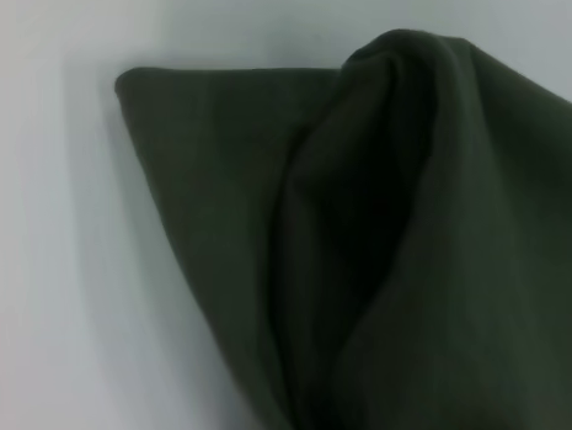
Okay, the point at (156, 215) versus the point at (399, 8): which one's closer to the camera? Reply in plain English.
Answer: The point at (156, 215), by the look of it.
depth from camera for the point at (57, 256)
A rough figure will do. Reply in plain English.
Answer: 18 centimeters from the camera.
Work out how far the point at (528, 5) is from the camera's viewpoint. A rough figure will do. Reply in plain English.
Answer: Its depth is about 28 centimeters.
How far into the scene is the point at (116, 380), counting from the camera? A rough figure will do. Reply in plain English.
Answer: 18 centimeters, roughly.
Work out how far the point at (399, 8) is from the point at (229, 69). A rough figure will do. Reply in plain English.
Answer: Best guess: 7 centimeters.
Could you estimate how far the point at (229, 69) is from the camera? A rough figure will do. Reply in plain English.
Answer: It's 21 centimeters away.
